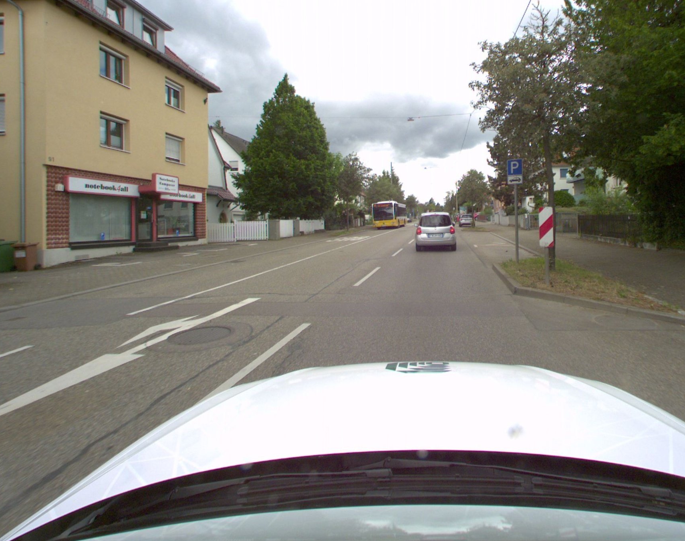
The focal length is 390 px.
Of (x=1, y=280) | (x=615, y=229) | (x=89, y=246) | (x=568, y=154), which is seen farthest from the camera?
(x=89, y=246)

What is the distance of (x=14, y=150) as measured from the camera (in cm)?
1508

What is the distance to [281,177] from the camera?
109ft

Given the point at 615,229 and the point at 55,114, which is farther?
the point at 55,114

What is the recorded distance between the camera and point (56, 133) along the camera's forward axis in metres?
15.2

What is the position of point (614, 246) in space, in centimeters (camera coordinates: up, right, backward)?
(77, 977, -1242)

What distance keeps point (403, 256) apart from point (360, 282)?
488 cm

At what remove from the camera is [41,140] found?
48.7ft

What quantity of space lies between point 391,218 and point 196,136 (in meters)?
23.3

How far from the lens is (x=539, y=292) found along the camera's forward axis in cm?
654

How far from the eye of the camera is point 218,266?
1407cm

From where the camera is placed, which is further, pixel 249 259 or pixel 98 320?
pixel 249 259

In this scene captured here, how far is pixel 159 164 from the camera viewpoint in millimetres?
19981

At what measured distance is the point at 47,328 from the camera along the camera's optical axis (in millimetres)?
6908

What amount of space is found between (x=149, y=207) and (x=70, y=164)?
428cm

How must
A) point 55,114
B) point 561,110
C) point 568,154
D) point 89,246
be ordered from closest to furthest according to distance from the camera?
point 561,110, point 568,154, point 55,114, point 89,246

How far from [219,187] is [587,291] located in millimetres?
34523

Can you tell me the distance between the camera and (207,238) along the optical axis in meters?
24.1

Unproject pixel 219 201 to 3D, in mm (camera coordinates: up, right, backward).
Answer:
(6114, -10414, -35924)

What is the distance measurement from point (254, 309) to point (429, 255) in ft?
25.7

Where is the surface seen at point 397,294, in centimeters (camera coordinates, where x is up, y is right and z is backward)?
(-43, 108, -739)

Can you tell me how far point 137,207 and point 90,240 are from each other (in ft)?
8.61

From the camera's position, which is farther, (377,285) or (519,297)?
(377,285)
